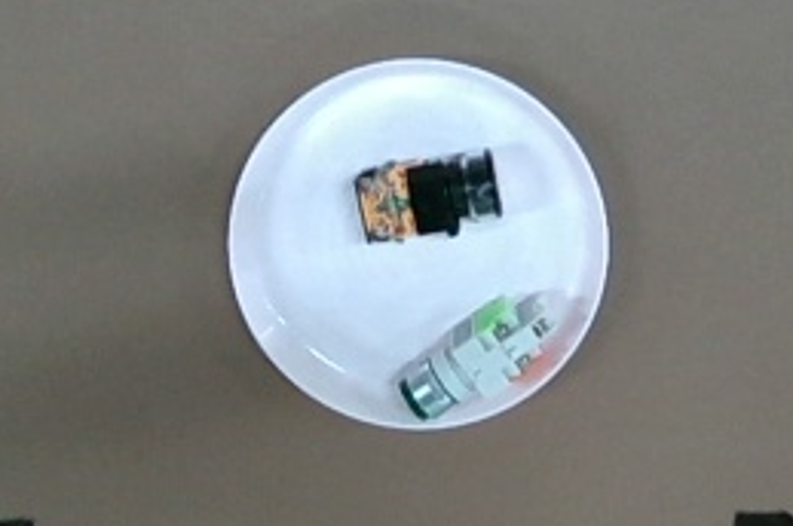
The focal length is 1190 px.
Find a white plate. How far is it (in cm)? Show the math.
Location: (338, 304)
Opposite edges: (231, 243), (607, 243)
Apparent size = 607 - 231 = 376 px
Physical size ≈ 18.5 cm
Distance from the camera = focal length × physical size / apparent size = 1190 × 18.5 / 376 = 58.6 cm
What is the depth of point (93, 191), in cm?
59.2
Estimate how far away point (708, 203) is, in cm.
59.0
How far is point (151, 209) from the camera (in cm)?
59.3
